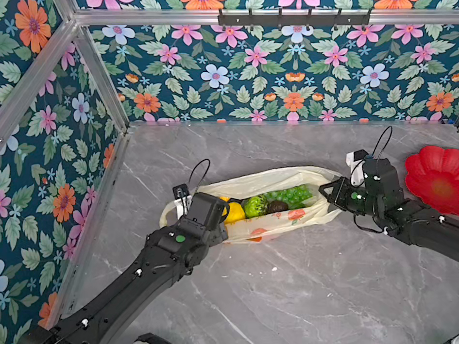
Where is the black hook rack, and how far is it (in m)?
(280, 19), 0.935 m
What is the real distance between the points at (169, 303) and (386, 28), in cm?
92.7
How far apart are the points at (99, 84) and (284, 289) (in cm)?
82.3
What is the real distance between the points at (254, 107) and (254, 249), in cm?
49.7
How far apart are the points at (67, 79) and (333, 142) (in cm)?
80.6
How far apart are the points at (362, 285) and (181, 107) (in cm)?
80.2
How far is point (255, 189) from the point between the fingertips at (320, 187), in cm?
16.3
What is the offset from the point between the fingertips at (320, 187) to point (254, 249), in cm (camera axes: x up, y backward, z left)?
-17.0, -5.2, 16.8
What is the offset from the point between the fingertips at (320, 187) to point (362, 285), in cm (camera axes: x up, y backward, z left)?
-24.3, 1.1, -10.4
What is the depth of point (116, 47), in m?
1.038
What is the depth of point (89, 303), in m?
0.469
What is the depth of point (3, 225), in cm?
74.8
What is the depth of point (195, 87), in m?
1.154
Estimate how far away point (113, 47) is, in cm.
103.8
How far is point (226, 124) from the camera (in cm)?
124.3
